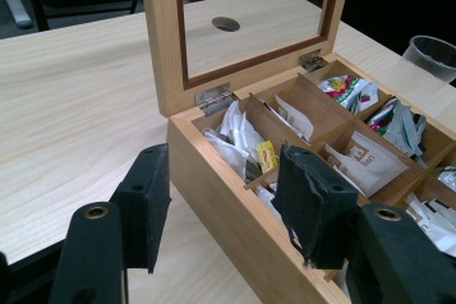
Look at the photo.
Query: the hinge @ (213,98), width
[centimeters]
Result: About 1.8 cm.
